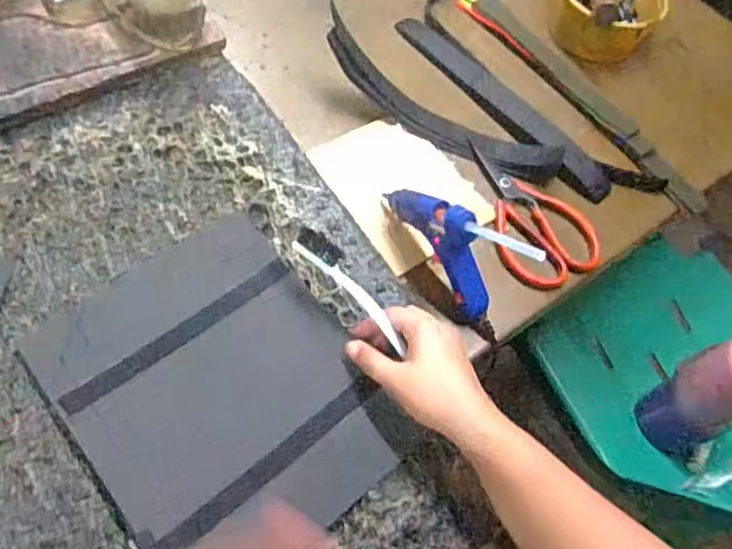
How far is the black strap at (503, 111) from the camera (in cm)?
67.4
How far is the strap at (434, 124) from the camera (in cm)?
62.9
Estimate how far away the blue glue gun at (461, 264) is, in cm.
51.4
